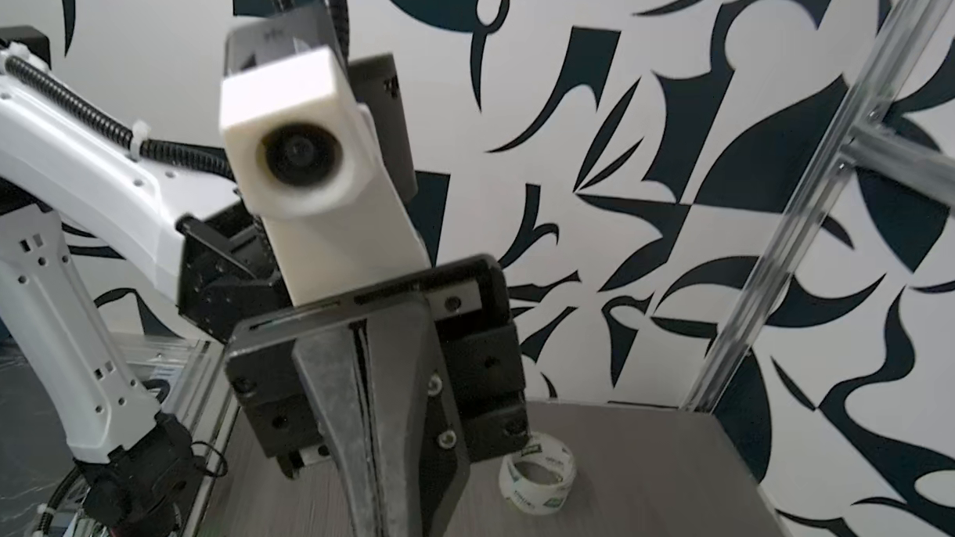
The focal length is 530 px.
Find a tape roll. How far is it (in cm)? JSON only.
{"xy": [536, 476], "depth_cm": 67.4}
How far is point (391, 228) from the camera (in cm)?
17.0
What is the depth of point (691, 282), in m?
0.774
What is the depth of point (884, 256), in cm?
60.3
